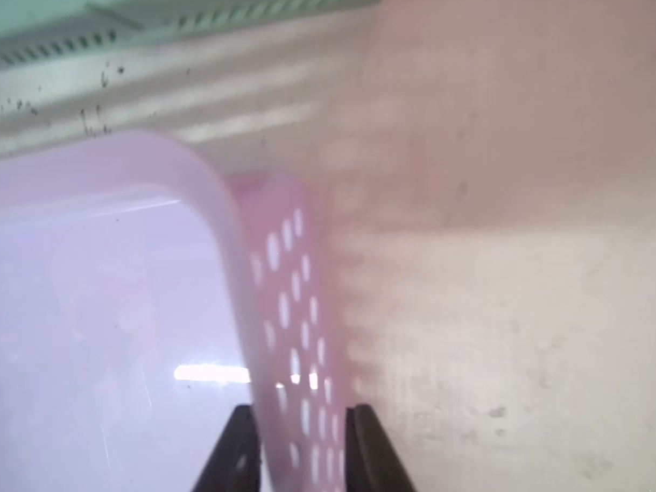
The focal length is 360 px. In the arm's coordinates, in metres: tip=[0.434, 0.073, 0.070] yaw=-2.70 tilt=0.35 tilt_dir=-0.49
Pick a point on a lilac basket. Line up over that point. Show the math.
Lilac basket: pixel (56, 303)
Going straight down, the gripper lands at: (316, 427)
Error right in the image ≈ -0.135 m
Error up in the image ≈ 0.001 m
Image right, in the arm's axes = (cos(yaw), sin(yaw)) = (cos(-2.70), sin(-2.70)) = (-0.904, -0.427)
Image up, in the arm's axes = (-sin(yaw), cos(yaw)) = (0.427, -0.904)
Move = error right × image right + error up × image up = -0.135 × (-0.904, -0.427) + 0.001 × (0.427, -0.904) = (0.122, 0.057) m
Target = tip + move = (0.434, 0.073) + (0.122, 0.057) = (0.556, 0.130) m
Length of the move = √(0.122² + 0.057²) = 0.135 m
Lined up before the move (within 0.02 m)? 0.135 ≥ 0.02, so no
